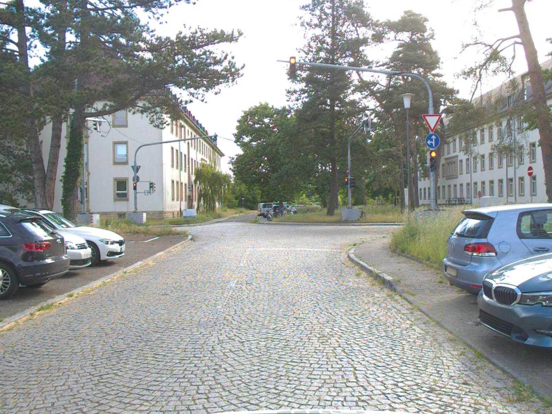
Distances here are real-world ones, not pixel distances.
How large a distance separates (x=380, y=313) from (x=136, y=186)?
4073 centimetres

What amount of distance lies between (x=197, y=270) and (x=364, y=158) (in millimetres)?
35483

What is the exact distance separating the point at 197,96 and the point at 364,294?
21.3 metres

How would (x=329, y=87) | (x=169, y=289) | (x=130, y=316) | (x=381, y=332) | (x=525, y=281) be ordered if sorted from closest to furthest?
(x=525, y=281) < (x=381, y=332) < (x=130, y=316) < (x=169, y=289) < (x=329, y=87)

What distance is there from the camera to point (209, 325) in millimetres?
7405

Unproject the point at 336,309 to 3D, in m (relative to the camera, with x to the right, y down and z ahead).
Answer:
(0.90, 1.44, 8.16)

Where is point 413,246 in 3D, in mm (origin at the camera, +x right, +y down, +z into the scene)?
(3659, 999, 14688)

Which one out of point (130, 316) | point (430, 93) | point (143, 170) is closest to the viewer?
point (130, 316)

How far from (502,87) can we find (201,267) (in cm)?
1998

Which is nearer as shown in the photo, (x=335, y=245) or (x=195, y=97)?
(x=335, y=245)

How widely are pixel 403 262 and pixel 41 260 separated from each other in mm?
8265

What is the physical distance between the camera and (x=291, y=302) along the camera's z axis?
886cm

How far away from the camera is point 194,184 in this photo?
76745 mm

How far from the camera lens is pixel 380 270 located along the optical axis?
39.5ft

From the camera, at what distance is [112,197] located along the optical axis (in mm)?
55941

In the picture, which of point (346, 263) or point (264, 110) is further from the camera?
point (264, 110)

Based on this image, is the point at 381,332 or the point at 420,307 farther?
the point at 420,307

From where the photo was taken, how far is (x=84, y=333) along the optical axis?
7.16 m

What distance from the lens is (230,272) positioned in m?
13.0

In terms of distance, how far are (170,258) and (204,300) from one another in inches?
350

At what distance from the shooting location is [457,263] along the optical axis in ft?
27.5

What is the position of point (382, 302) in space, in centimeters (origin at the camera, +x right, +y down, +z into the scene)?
(174, 148, 901)

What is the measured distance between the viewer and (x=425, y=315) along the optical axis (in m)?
8.05
